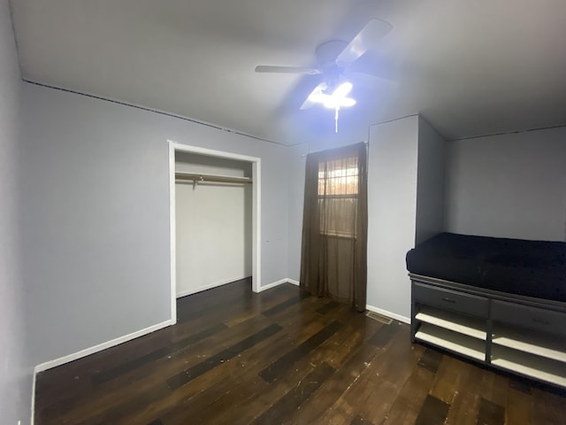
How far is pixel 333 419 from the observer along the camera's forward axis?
144cm

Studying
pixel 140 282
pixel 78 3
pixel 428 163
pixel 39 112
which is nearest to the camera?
pixel 78 3

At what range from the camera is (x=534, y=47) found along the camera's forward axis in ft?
4.38

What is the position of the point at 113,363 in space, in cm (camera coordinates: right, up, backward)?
(-147, -130, -193)

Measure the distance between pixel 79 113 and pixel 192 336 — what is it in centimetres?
233

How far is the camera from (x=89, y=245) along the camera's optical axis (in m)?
2.00

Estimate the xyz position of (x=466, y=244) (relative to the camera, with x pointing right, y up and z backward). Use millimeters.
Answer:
(2051, -361, -2496)

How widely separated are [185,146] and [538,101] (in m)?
3.51

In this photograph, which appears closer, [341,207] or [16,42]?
[16,42]

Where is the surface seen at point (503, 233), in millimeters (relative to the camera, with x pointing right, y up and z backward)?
(2898, -273, -2934)

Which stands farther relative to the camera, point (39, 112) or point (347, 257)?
point (347, 257)

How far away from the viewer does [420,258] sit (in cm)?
215

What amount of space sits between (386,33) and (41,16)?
1754mm

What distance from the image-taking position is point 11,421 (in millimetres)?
912

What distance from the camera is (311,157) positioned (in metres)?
3.37

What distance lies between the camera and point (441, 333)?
2221 millimetres

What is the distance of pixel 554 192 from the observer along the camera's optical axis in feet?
8.64

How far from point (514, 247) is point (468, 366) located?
1351 mm

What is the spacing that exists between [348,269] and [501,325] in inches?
59.7

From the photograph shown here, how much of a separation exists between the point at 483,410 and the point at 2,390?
100 inches

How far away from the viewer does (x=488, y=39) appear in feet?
4.17

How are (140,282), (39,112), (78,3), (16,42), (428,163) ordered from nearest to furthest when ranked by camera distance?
(78,3), (16,42), (39,112), (140,282), (428,163)

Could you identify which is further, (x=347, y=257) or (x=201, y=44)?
(x=347, y=257)
